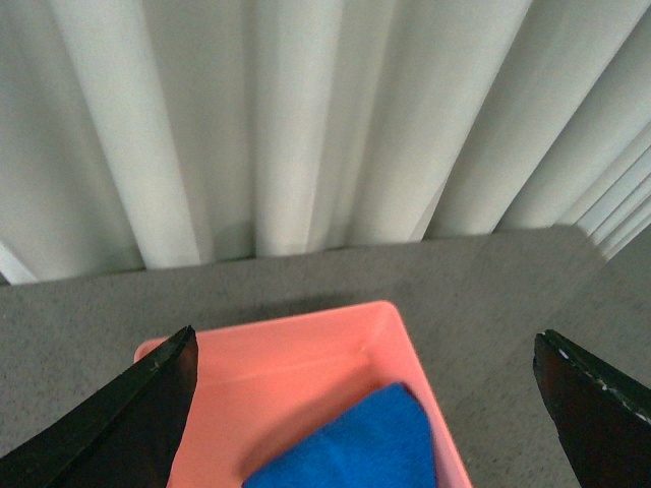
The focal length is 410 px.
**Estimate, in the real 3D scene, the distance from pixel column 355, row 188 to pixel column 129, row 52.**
It's about 29.3 cm.

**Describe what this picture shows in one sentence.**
Two black gripper fingers reach in from the sides over a pinkish-orange bin holding a blue cloth, on a dark grey surface in front of pale curtains.

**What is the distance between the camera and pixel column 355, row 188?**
It's 51.9 cm away.

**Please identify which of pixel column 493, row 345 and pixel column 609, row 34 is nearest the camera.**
That would be pixel column 609, row 34.

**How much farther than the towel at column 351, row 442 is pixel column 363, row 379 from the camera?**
Estimated 10.3 cm.

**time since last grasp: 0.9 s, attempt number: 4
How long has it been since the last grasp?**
It has been 0.9 s since the last grasp.

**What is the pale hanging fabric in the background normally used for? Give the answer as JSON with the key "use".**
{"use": "covering a window to block light or give privacy"}

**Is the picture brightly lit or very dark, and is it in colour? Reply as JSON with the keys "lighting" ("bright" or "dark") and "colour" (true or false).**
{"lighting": "bright", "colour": true}

